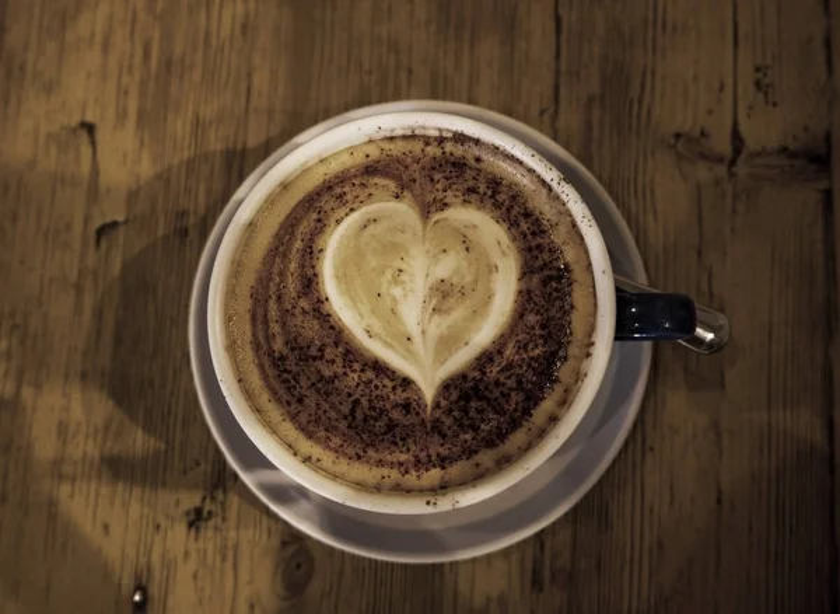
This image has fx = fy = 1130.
What's the 3D distance the white ceramic cup at pixel (x=328, y=149) to the cup of coffee at pixel (x=417, y=314)? 0.058 m
The white saucer is how far from the camera? 0.330 m
is the camera less than 0.7 m away from the surface at (x=507, y=210)
Return a boolean. true
